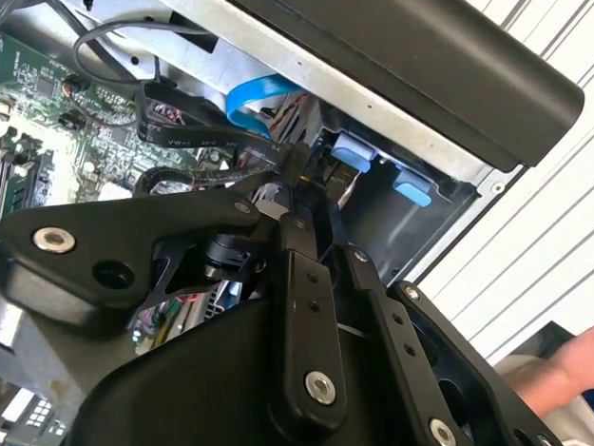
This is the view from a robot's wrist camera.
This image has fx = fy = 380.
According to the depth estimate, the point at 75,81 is 26.8 centimeters from the camera.
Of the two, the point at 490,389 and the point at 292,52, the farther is the point at 292,52.
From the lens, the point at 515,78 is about 12.9 centimeters away.
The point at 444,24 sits 12.1 centimeters from the camera.
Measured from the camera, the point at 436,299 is 39.7 centimeters away.
